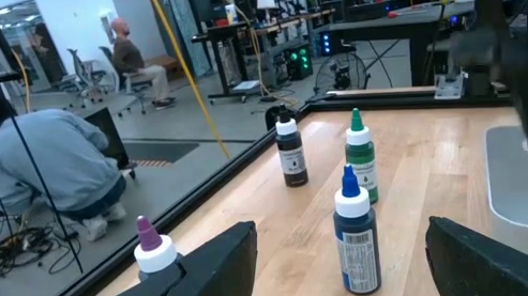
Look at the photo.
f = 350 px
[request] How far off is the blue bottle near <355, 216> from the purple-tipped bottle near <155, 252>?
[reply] around 15.1 cm
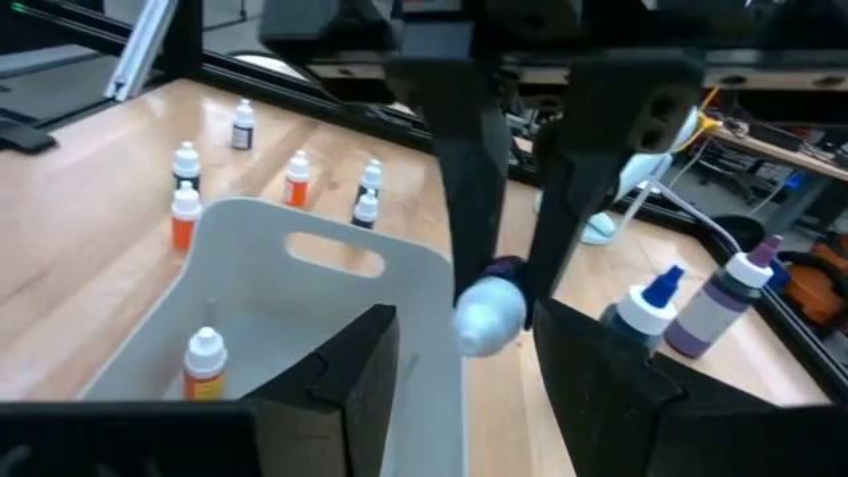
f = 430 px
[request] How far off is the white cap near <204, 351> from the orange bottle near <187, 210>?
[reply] around 12.6 cm
